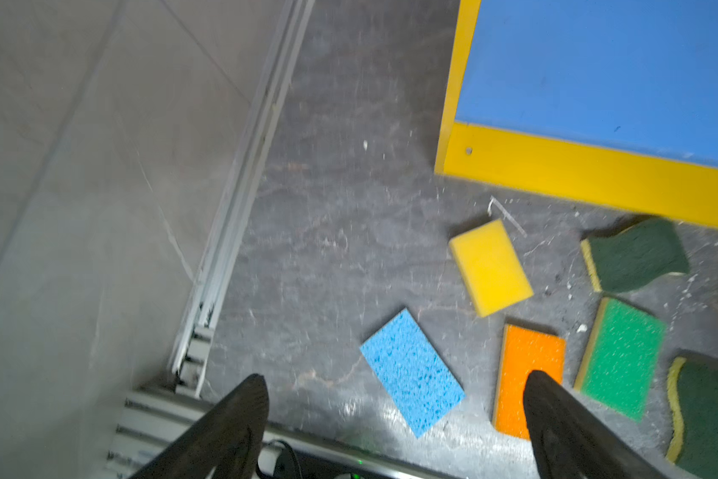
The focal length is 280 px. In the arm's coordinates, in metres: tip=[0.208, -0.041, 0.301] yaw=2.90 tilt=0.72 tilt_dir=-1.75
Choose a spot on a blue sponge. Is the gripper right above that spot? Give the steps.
Blue sponge: pixel (423, 389)
Going straight down, the gripper lands at: (405, 331)
Gap right in the image: about 0.022 m
Gap up in the image: about -0.063 m
Image right, in the arm's axes = (cos(yaw), sin(yaw)) = (cos(2.90), sin(2.90)) = (-0.971, 0.239)
Image up, in the arm's axes = (-sin(yaw), cos(yaw)) = (-0.239, -0.971)
Move = gap right * image right + gap up * image up = 0.022 * (-0.971, 0.239) + (-0.063) * (-0.239, -0.971) = (-0.006, 0.066) m
Target = tip + move = (0.208, -0.041) + (-0.006, 0.066) = (0.202, 0.025) m
Length of the move = sqrt((-0.006)^2 + 0.066^2) = 0.066 m
Lined up (within 0.02 m)? 0.066 >= 0.02, so no
